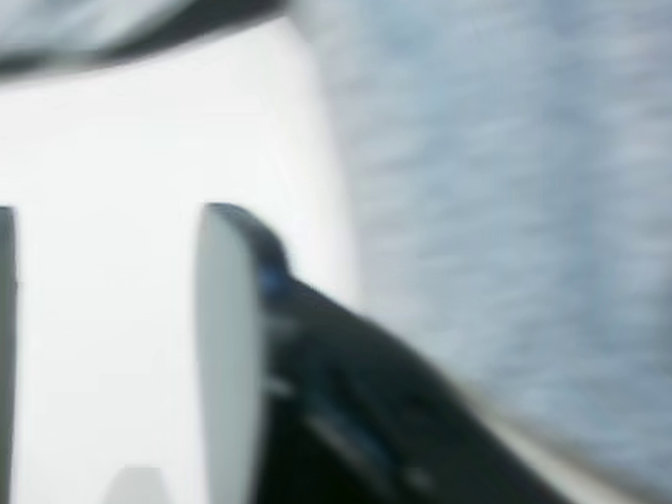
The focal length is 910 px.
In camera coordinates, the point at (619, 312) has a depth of 18 cm.
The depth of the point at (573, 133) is 18 cm.
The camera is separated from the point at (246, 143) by 19 cm.
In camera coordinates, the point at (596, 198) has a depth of 18 cm.
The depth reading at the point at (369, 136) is 19 cm.
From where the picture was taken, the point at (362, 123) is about 19 cm away.
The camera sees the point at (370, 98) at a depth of 19 cm.
